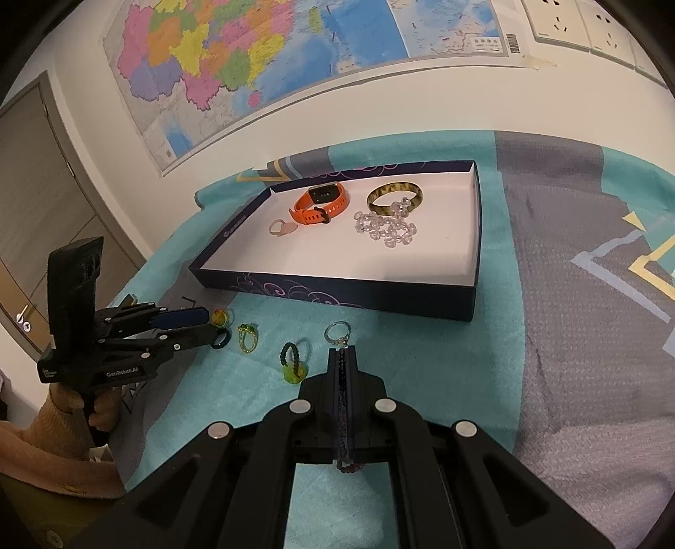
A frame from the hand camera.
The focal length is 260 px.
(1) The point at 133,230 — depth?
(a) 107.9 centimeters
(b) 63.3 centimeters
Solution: (a)
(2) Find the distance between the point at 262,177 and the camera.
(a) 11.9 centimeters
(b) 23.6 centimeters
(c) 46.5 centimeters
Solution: (c)
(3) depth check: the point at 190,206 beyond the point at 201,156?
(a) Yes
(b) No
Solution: (a)
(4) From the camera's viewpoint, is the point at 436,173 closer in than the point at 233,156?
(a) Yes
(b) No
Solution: (a)
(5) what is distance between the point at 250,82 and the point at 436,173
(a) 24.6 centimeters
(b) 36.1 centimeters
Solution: (b)
